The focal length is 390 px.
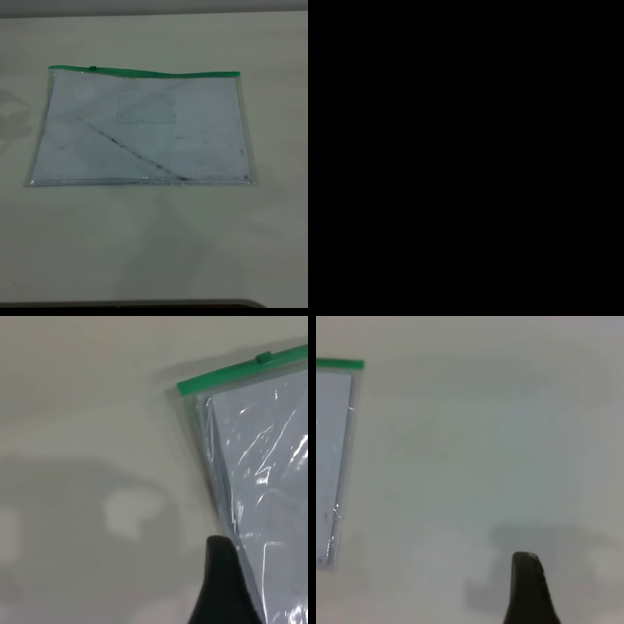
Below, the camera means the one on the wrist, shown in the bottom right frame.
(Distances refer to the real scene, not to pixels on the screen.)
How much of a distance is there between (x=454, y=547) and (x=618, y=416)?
235 mm

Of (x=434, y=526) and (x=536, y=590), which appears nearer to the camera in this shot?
(x=536, y=590)

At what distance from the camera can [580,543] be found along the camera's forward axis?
418 mm

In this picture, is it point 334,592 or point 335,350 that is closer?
point 334,592

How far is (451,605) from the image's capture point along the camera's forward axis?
40.2 centimetres

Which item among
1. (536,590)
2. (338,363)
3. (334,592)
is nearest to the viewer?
(536,590)

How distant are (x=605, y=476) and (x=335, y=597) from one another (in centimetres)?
31.5

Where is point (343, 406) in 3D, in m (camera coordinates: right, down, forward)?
(-0.146, -0.074, 0.448)

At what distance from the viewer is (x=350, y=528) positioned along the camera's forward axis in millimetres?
417

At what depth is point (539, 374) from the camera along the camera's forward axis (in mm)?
460

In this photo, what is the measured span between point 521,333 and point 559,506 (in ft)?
0.688

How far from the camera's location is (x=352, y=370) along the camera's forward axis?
45.8cm

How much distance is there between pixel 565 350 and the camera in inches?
18.41

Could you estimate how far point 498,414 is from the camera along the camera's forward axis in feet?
1.473

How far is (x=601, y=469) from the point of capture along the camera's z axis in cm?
43.6

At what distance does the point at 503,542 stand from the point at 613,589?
12.1 cm

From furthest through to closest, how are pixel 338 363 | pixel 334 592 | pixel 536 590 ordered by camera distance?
pixel 338 363 > pixel 334 592 > pixel 536 590

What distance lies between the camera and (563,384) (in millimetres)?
458

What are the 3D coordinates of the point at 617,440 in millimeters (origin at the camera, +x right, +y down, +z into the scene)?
(163, -32, 444)

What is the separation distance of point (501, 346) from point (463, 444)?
0.128 meters

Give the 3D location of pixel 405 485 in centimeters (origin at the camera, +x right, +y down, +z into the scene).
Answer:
(-7.1, 1.7, 42.9)

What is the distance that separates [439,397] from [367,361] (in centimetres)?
9.7

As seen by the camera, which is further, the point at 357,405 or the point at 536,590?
the point at 357,405
